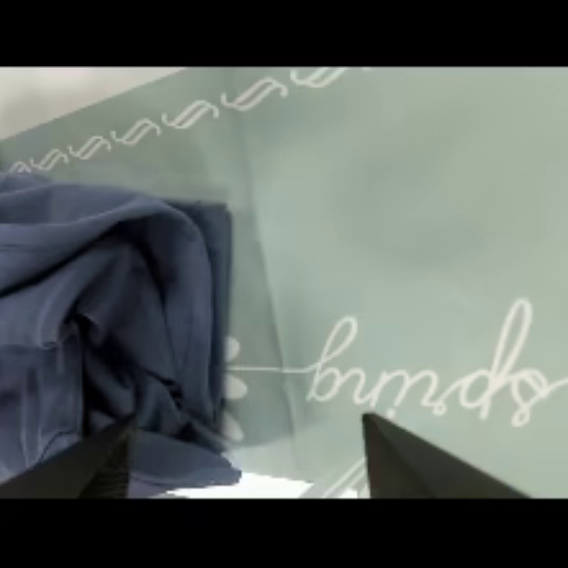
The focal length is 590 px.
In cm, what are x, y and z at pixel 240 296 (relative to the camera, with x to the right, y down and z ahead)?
(-2.0, 0.6, 27.4)

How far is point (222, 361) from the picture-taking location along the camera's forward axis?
290 mm

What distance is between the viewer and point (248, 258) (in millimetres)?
266

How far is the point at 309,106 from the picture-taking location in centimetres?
23.2

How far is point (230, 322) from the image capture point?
281mm

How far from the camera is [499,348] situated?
214mm

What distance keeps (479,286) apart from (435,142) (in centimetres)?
5.2

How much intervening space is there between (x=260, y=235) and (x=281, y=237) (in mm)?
11

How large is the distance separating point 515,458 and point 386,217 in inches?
3.98

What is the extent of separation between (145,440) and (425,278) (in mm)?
139

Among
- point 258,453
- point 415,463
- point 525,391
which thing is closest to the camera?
point 415,463

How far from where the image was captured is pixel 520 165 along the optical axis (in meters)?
0.197

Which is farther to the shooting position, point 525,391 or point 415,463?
point 525,391

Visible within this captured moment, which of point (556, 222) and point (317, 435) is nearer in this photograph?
point (556, 222)

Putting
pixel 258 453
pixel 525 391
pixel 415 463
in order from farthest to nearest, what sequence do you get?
pixel 258 453 > pixel 525 391 > pixel 415 463

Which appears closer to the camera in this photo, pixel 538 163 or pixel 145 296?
pixel 538 163

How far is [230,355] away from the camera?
28.7 centimetres

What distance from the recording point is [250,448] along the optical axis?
29.5 centimetres

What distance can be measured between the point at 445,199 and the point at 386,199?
0.072ft

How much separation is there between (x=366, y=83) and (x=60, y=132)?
17.9 cm

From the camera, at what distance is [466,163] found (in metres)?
0.206

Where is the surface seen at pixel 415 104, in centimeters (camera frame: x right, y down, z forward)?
(4.5, -6.2, 21.1)

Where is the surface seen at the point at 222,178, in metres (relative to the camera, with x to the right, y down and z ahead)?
(-0.027, -0.047, 0.263)
